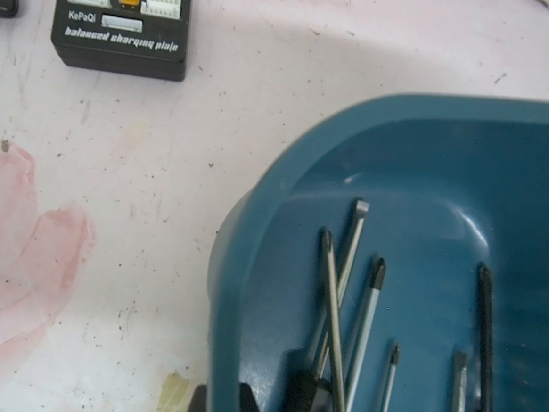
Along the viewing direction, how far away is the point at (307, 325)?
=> 14cm.
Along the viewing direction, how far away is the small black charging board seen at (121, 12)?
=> 16cm.
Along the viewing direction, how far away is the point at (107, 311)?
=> 14cm.
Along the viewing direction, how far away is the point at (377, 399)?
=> 15cm.
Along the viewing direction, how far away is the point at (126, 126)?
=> 16cm.
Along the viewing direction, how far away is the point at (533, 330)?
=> 16cm.
